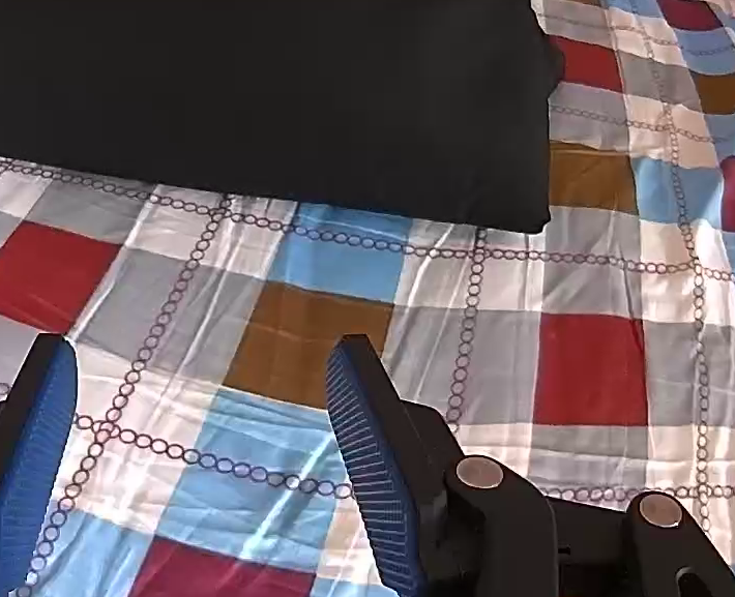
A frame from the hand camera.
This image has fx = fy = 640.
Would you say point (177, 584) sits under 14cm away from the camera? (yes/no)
No.
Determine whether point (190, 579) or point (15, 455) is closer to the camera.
Point (15, 455).
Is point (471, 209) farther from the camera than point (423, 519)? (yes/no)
Yes.
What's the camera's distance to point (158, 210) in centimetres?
~36.3cm.
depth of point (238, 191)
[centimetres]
~37.0cm.
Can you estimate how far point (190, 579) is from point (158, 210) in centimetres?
~21.7cm.
